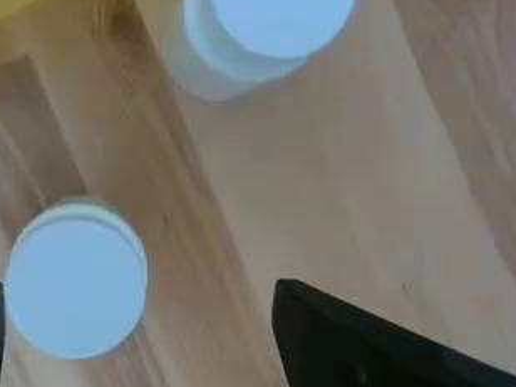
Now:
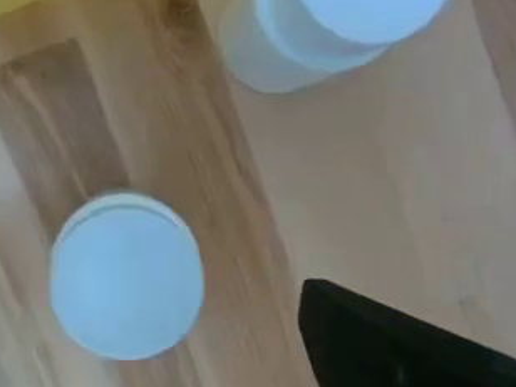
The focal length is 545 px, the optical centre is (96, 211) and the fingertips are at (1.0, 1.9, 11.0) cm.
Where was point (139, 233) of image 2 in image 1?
[84, 241]
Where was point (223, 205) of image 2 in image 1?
[177, 206]
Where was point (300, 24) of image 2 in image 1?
[224, 42]
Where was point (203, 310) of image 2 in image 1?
[150, 307]
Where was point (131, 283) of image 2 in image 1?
[79, 286]
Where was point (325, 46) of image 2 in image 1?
[249, 60]
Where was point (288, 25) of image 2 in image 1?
[215, 43]
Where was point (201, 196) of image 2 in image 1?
[155, 199]
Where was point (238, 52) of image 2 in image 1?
[178, 64]
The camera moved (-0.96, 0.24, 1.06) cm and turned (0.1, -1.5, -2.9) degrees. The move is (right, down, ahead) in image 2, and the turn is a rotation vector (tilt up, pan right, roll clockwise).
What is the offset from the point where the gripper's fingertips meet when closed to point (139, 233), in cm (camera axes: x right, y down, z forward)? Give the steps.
In image 1: (84, 241)
Lens distortion: small
Without the rotation = (84, 241) rotated by (-0.1, 1.5, 2.9) degrees = (97, 242)
Parallax in x = 97 - 139 = -42 px
Pixels from centre = 97 - 96 = 1 px
Depth = (focal length × move right - pixels from centre × move ahead) / parallax = (545 × (-0.96) - 1 × 1.06) / (-42) = (-523.2 - 1.06) / (-42) = -524.26 / (-42) = 12.5 cm
Right of the camera = (x - centre x) × depth / focal length = (139 - 96) × 12.5 / 545 = 1.0 cm
Down from the camera = (y - centre y) × depth / focal length = (233 - 211) × 12.5 / 545 = 0.5 cm
From the fingertips = (right, down, depth) - fingertips = (1.0, 0.5, 12.5) - (1.0, 1.9, 11.0) = (0.0, -1.4, 1.5) cm
Would closing now pinch that exact spot? no
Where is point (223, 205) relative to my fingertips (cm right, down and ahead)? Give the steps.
In image 1: (177, 206)
Lens distortion: small
Without the rotation = (177, 206) rotated by (-0.1, 1.5, 2.9) degrees = (192, 211)
Parallax in x = 192 - 223 = -31 px
Pixels from centre = 192 - 96 = 96 px
Depth = (focal length × move right - pixels from centre × move ahead) / parallax = (545 × (-0.96) - 96 × 1.06) / (-31) = (-523.2 - 101.76) / (-31) = -624.96 / (-31) = 20.2 cm
Right of the camera = (x - centre x) × depth / focal length = (223 - 96) × 20.2 / 545 = 4.7 cm
Down from the camera = (y - centre y) × depth / focal length = (205 - 211) × 20.2 / 545 = -0.2 cm
From the fingertips = (right, down, depth) - fingertips = (4.7, -0.2, 20.2) - (1.0, 1.9, 11.0) = (3.7, -2.1, 9.2) cm
Would closing now pinch that exact spot? no
